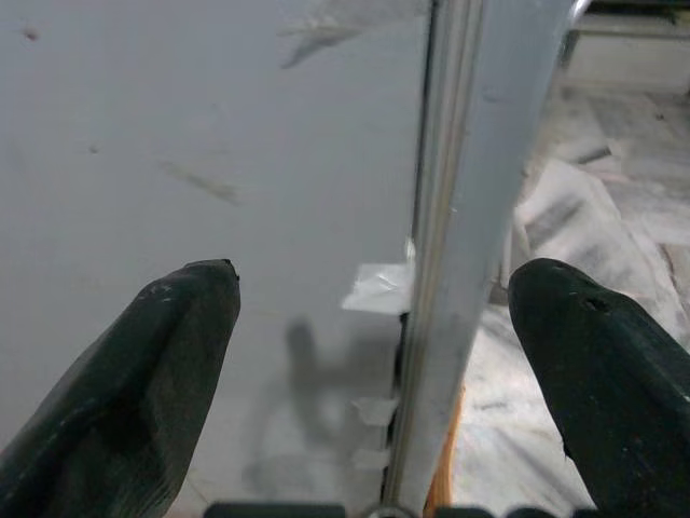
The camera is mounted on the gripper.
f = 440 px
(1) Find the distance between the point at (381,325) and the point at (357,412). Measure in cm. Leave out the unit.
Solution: 10.2
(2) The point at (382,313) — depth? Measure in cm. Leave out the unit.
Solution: 23.2
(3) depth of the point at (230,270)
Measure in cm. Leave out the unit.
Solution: 10.4
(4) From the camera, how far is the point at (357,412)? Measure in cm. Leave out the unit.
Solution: 31.0
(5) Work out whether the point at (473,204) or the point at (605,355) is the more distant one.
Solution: point at (473,204)
